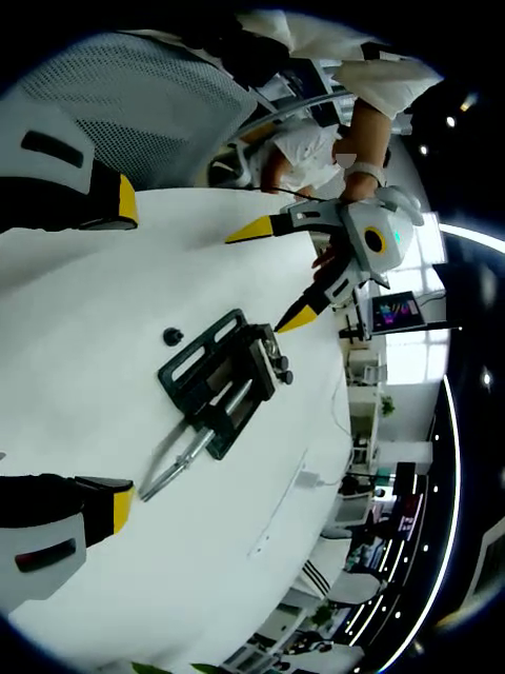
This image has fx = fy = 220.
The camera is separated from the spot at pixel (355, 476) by 301 cm.
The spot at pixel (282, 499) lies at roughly 39 cm from the camera.
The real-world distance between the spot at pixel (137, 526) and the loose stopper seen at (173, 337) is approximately 20 cm.
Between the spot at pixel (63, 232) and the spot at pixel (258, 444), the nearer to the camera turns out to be the spot at pixel (63, 232).
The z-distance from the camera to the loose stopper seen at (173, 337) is 21 cm.
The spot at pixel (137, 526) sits 16 cm from the camera.
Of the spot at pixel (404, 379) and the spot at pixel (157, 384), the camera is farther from the spot at pixel (404, 379).
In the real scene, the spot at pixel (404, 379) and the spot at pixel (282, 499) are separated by 498 cm, point to point.
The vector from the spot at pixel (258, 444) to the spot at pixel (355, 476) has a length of 393 cm.
